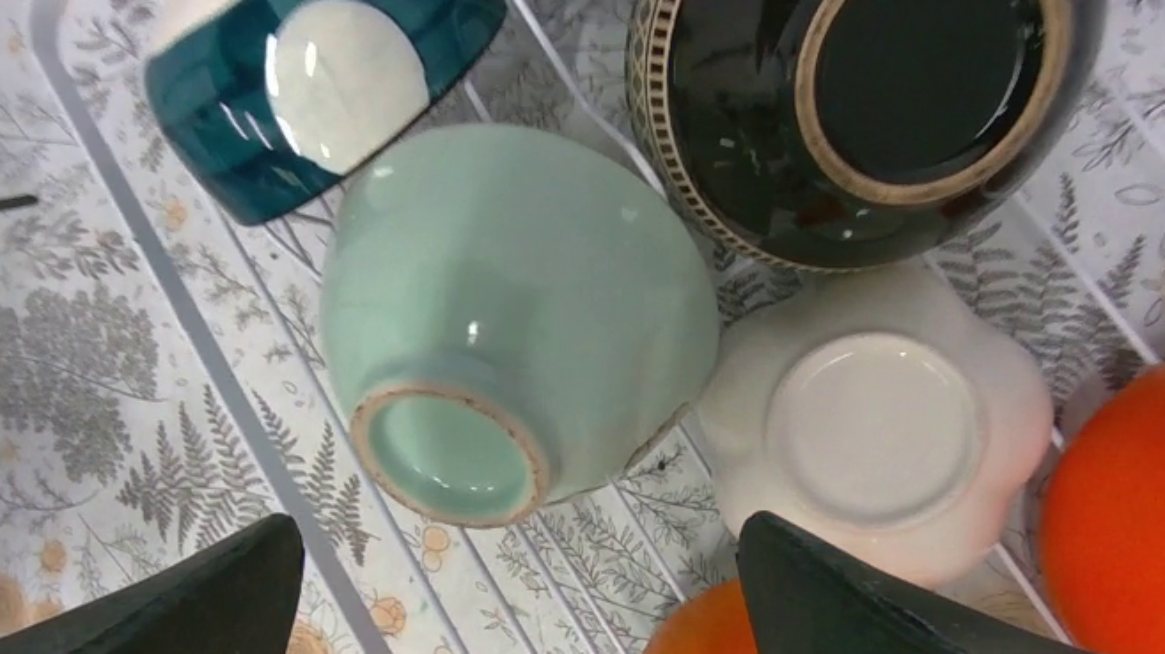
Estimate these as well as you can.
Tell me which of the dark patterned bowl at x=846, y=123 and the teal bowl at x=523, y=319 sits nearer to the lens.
Of the two, the dark patterned bowl at x=846, y=123 and the teal bowl at x=523, y=319, the one nearest the camera is the dark patterned bowl.
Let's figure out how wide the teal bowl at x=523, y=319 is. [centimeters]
A gripper closing on the teal bowl at x=523, y=319 needs an opening of about 10.1 centimetres.
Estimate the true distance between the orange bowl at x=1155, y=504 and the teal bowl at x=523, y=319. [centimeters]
The teal bowl at x=523, y=319 lies at a distance from the orange bowl at x=1155, y=504 of about 15.5 centimetres.
